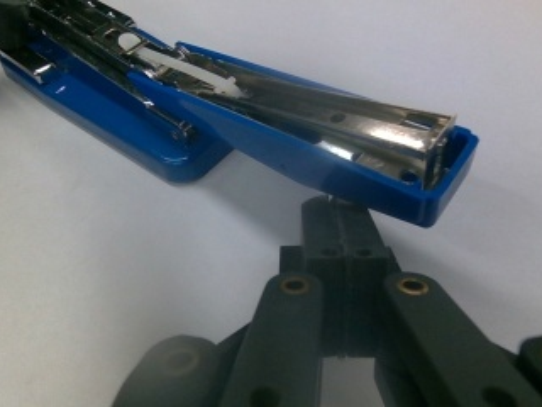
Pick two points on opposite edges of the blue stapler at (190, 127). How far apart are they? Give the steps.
True span ≈ 4.9 cm
Endpoints: (173, 182), (215, 51)
Span in pixels = √((215 - 173)² + (182 - 51)²) = 138 px
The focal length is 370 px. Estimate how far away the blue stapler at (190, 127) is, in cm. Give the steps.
Depth = focal length · true span / span in pixels = 370 · 4.9 / 138 = 13.1 cm
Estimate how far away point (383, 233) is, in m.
0.127
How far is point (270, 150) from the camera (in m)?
0.091
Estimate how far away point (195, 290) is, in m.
0.117
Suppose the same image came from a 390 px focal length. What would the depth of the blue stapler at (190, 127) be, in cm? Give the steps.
Depth = focal length · true span / span in pixels = 390 · 4.9 / 138 = 13.8 cm
